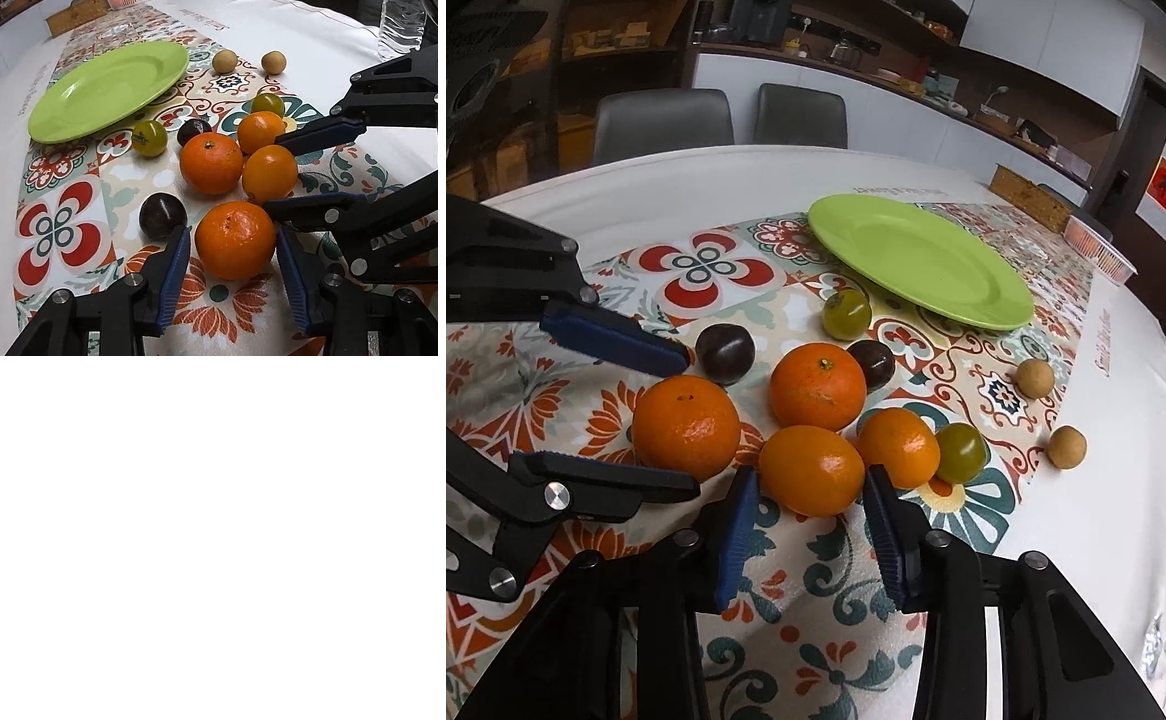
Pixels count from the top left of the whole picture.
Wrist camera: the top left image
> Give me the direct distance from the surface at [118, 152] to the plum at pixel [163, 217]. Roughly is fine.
Approximately 10 cm
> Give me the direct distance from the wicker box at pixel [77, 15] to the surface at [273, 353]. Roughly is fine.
Approximately 112 cm
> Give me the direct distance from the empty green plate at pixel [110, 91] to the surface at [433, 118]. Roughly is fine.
Approximately 31 cm
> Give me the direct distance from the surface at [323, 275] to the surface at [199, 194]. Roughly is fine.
Approximately 10 cm
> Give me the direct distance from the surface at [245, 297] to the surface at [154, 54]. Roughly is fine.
Approximately 31 cm
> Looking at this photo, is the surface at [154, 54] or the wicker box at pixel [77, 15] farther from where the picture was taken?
The wicker box at pixel [77, 15]
